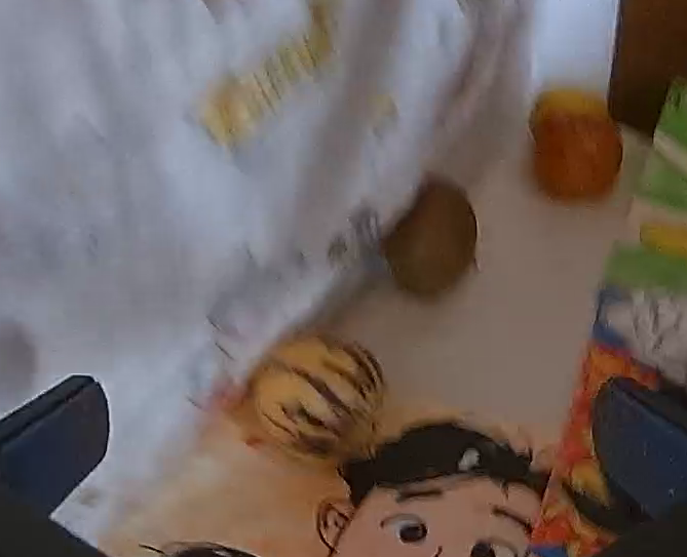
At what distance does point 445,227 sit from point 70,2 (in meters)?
0.27

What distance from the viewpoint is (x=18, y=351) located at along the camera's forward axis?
16.8 centimetres

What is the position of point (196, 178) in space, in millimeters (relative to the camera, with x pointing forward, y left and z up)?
(207, 41, 27)

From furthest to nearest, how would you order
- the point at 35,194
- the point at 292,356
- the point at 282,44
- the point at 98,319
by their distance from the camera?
the point at 292,356, the point at 282,44, the point at 98,319, the point at 35,194

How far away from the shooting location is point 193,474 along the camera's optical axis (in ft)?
0.94

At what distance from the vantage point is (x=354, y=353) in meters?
0.29

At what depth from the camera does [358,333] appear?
1.255ft

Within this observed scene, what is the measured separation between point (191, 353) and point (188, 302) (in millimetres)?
20

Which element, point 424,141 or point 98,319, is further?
point 424,141

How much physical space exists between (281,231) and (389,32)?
11.0 centimetres

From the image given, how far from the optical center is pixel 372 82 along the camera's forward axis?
0.32 metres

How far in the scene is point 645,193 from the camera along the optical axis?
0.51 metres

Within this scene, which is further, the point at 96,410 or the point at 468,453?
the point at 468,453

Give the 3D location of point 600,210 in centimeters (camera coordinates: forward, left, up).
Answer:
(50.3, -17.6, 4.4)

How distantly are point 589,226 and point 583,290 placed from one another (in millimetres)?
80

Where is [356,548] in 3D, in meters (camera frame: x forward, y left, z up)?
(0.271, -0.005, -0.100)

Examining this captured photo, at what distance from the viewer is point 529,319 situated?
0.40m

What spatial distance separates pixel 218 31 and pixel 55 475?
128 mm

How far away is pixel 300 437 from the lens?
286mm

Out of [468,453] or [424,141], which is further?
[424,141]

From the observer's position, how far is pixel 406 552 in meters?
0.27

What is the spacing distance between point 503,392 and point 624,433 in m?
0.23

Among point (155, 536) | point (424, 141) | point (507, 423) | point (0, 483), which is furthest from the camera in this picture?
point (424, 141)
